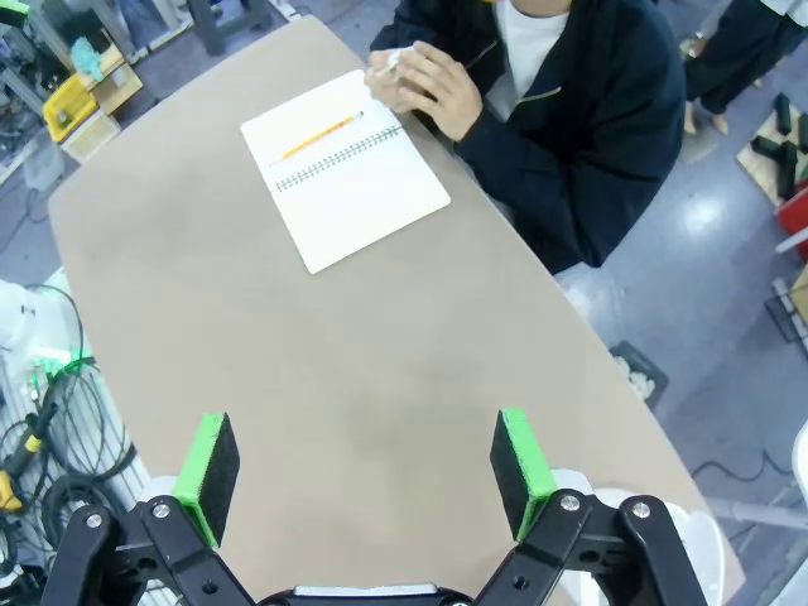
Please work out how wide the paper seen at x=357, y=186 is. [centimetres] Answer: Around 20.9 cm, I'd say.
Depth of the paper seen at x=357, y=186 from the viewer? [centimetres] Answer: 61.3 cm from the camera.
